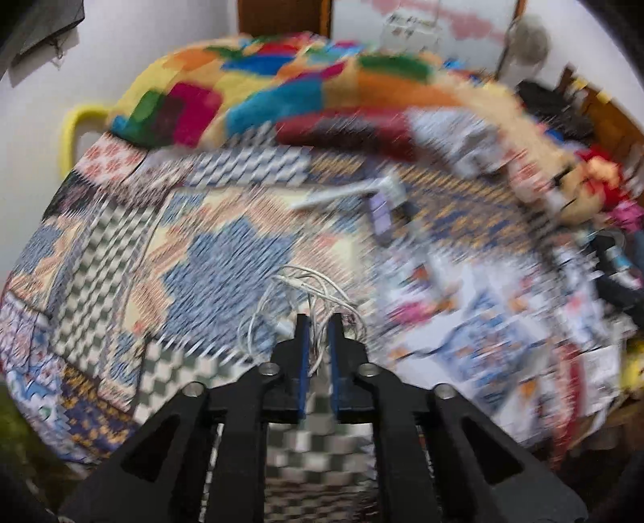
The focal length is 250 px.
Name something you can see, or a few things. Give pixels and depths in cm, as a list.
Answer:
- patterned bedspread (201, 250): 20.9 cm

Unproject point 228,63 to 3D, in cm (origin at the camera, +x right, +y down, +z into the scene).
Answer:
(-21.6, -45.0, 40.3)

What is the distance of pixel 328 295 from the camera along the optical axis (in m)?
0.19

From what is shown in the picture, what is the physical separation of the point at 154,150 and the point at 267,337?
0.50m

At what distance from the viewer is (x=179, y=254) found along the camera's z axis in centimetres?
20.7

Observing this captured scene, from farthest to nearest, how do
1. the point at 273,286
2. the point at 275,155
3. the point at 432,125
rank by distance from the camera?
1. the point at 432,125
2. the point at 275,155
3. the point at 273,286

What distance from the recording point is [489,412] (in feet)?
0.45

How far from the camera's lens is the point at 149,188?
0.859 feet

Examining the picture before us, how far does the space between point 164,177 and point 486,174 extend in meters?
0.48

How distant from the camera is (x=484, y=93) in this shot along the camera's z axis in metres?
0.40

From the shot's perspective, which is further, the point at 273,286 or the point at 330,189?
the point at 330,189

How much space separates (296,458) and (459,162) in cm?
40.8

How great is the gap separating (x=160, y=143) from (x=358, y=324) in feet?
1.70

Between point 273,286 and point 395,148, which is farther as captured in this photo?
point 395,148

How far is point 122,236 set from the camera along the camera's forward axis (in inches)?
8.65

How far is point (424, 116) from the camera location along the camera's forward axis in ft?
1.00

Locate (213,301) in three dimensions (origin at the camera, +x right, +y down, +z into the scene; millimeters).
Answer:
(-88, 34, 184)

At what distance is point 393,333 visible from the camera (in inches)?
6.89
